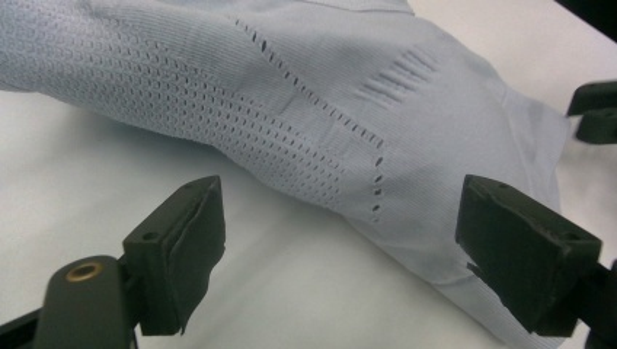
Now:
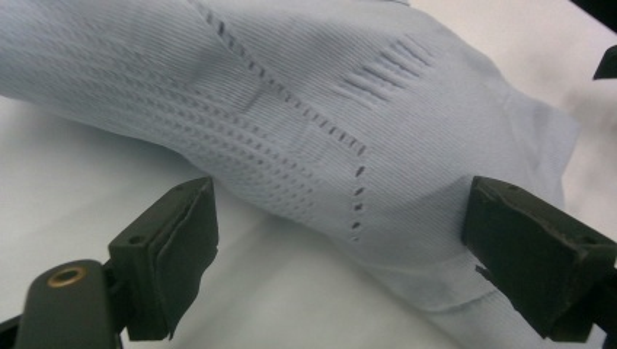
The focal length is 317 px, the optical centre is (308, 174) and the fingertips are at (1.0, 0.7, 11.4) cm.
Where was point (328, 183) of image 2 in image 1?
[352, 173]
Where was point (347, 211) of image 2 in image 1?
[368, 196]
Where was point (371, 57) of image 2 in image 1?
[386, 65]
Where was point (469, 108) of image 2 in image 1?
[470, 106]
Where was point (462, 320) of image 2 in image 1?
[468, 290]
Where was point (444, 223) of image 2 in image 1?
[451, 204]
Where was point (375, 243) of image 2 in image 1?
[393, 223]
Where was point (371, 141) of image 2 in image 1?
[388, 136]
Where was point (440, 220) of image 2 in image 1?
[447, 202]
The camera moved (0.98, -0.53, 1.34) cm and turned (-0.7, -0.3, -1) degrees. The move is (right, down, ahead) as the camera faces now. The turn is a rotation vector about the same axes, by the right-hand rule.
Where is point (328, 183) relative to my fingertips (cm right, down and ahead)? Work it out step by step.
Match in image 1: (352, 173)
Lens distortion: small
With the camera's turn undone = (352, 173) rotated by (0.7, 0.3, 1) degrees = (354, 170)
Disparity in x = 354 − 328 = 26 px
Pixels from centre = 354 − 308 = 46 px
Depth = (focal length × move right − pixels from centre × move ahead) ÷ disparity = (317 × 0.98 − 46 × 1.34) ÷ 26 = (310.66 − 61.64) ÷ 26 = 249.02 ÷ 26 = 9.6 cm
Right of the camera = (x − centre x) × depth ÷ focal length = (328 − 308) × 9.6 ÷ 317 = 0.6 cm
Down from the camera = (y − centre y) × depth ÷ focal length = (183 − 174) × 9.6 ÷ 317 = 0.3 cm
Offset = (right, down, depth) − fingertips = (0.6, 0.3, 9.6) − (1.0, 0.7, 11.4) = (-0.4, -0.4, -1.8) cm
If I closed now, would that point be between the fingertips? yes
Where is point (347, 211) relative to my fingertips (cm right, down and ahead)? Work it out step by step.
Match in image 1: (368, 196)
Lens distortion: small
With the camera's turn undone = (368, 196) rotated by (0.7, 0.3, 1) degrees = (369, 193)
Disparity in x = 369 − 347 = 22 px
Pixels from centre = 369 − 308 = 61 px
Depth = (focal length × move right − pixels from centre × move ahead) ÷ disparity = (317 × 0.98 − 61 × 1.34) ÷ 22 = (310.66 − 81.74) ÷ 22 = 228.92 ÷ 22 = 10.4 cm
Right of the camera = (x − centre x) × depth ÷ focal length = (347 − 308) × 10.4 ÷ 317 = 1.3 cm
Down from the camera = (y − centre y) × depth ÷ focal length = (211 − 174) × 10.4 ÷ 317 = 1.2 cm
Offset = (right, down, depth) − fingertips = (1.3, 1.2, 10.4) − (1.0, 0.7, 11.4) = (0.3, 0.5, -1.0) cm
If I closed now, would that point be between the fingertips? yes
